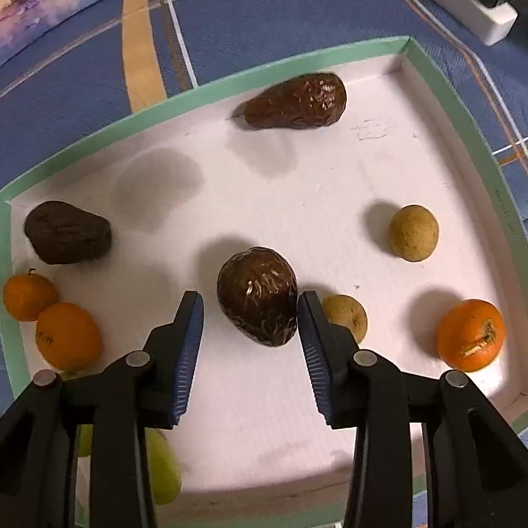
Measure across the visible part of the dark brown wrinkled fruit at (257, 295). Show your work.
Physical size ≈ 4.0 cm
Edges: (257, 246), (257, 342)
Size in the image = 342 − 246 = 96 px
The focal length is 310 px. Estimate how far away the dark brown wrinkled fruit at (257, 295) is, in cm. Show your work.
Distance from the camera = focal length × physical size / size in the image = 310 × 4.0 / 96 = 12.9 cm
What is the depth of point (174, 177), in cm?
17.5
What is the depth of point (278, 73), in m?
0.16
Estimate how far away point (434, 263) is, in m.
0.14
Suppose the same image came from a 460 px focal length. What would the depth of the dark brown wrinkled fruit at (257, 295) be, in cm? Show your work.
Distance from the camera = focal length × physical size / size in the image = 460 × 4.0 / 96 = 19.2 cm
